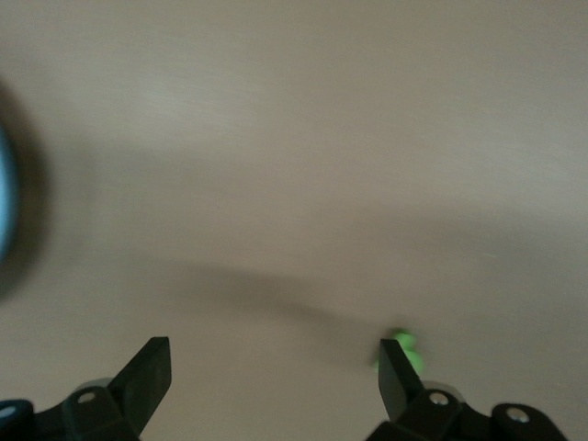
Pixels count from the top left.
The gripper's remaining advance to be level with the blue plate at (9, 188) is 7 cm.
The lateral correction needed for the blue plate is to the left.
In the gripper frame, the vertical correction needed to align with the blue plate is 8 cm up.
